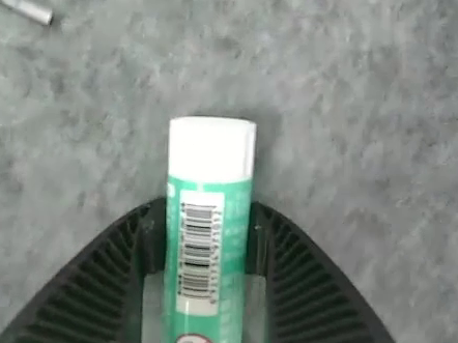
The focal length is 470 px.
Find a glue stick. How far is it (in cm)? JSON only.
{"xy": [210, 148], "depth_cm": 11.7}
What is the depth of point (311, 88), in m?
0.129
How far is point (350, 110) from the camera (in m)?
0.131
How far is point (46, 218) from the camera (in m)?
0.128
